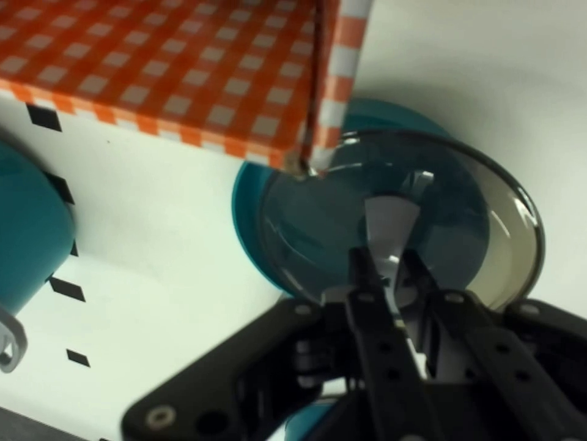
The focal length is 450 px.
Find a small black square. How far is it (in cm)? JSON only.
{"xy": [50, 121], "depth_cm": 24.6}
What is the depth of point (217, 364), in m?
0.099
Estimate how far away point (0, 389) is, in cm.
50.7
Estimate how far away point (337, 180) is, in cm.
16.9
